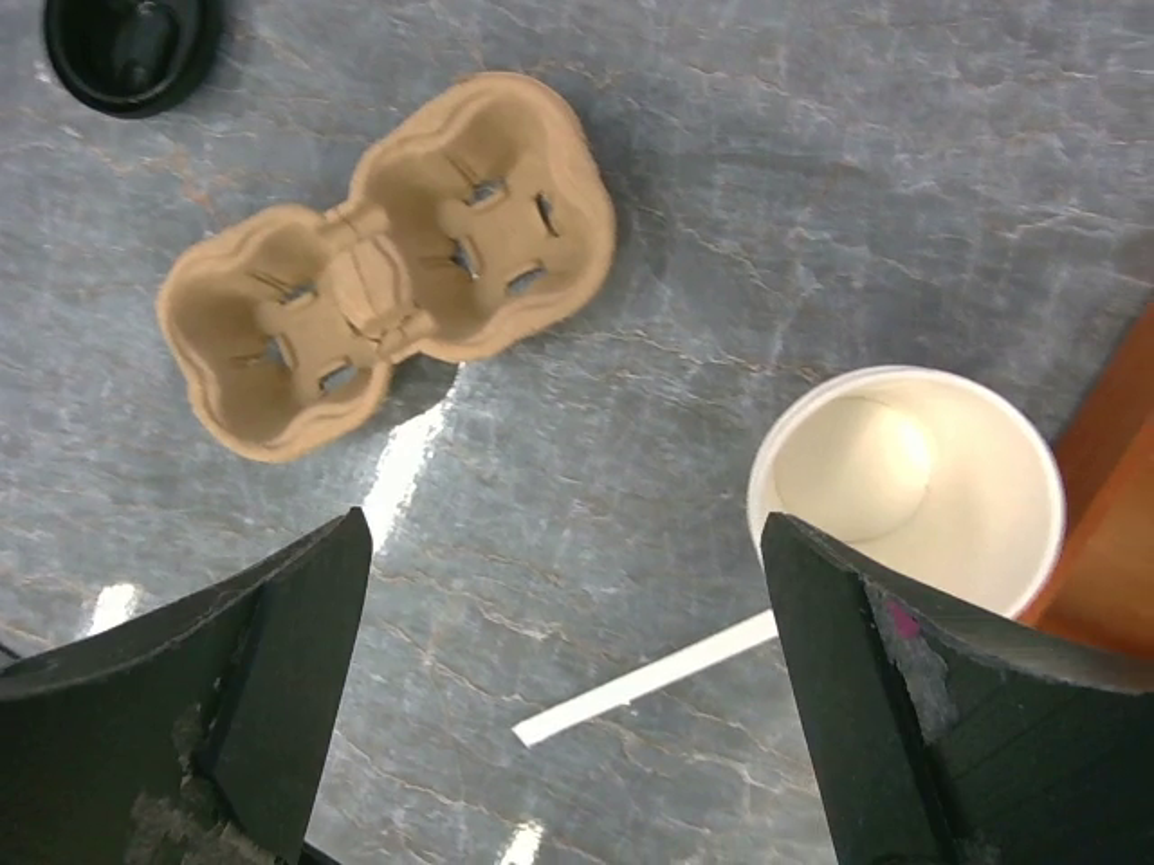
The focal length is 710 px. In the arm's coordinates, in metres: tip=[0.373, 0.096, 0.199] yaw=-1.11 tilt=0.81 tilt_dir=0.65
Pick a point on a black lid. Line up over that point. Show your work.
Black lid: at (130, 58)
Spot straight below the gripper: (642, 449)
Offset right in the picture ≈ -0.259 m
Offset up in the picture ≈ 0.196 m
Picture right, in the arm's axes = (cos(yaw), sin(yaw)) = (cos(-1.11), sin(-1.11)) = (0.445, -0.896)
Picture up, in the arm's axes = (-sin(yaw), cos(yaw)) = (0.896, 0.445)
Move = offset right × picture right + offset up × picture up = -0.259 × (0.445, -0.896) + 0.196 × (0.896, 0.445) = (0.060, 0.319) m
New position = tip + move = (0.373, 0.096) + (0.060, 0.319) = (0.433, 0.415) m
Distance to move = √(0.060² + 0.319²) = 0.325 m
Lined up before moving (within 0.02 m)? 0.325 ≥ 0.02, so no
